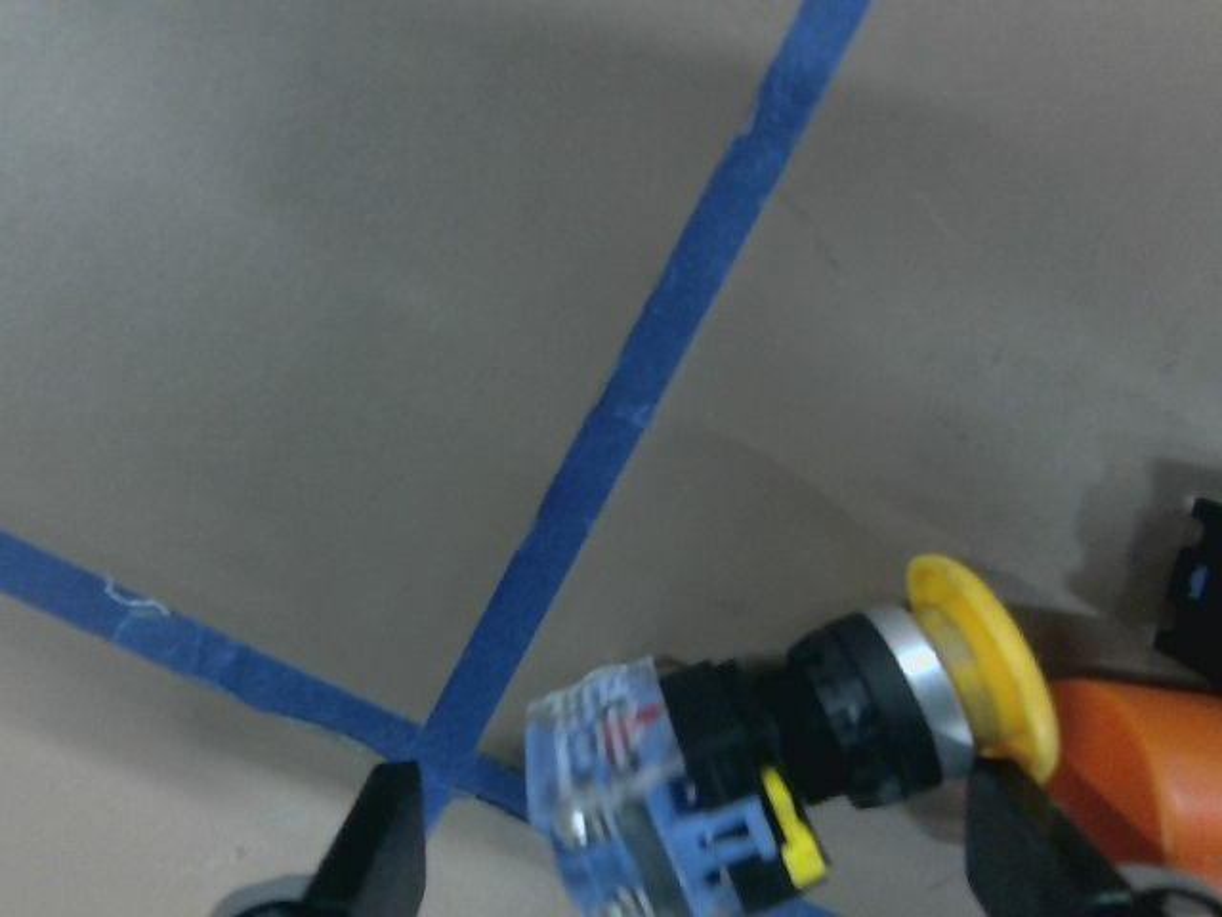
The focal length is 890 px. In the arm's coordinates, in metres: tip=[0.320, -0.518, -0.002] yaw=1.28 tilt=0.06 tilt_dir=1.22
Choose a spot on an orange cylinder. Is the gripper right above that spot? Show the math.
Orange cylinder: at (1138, 774)
Where the gripper would land: (685, 779)
Gap right in the picture ≈ 0.063 m
Gap up in the picture ≈ 0.014 m
Picture right, in the arm's axes = (cos(yaw), sin(yaw)) = (cos(1.28), sin(1.28)) = (0.287, 0.958)
Picture up, in the arm's axes = (-sin(yaw), cos(yaw)) = (-0.958, 0.287)
Move = gap right × picture right + gap up × picture up = 0.063 × (0.287, 0.958) + 0.014 × (-0.958, 0.287) = (0.005, 0.064) m
New position = tip + move = (0.320, -0.518) + (0.005, 0.064) = (0.325, -0.454) m
Length of the move = √(0.005² + 0.064²) = 0.064 m
Lined up (within 0.02 m)? 0.064 ≥ 0.02, so no
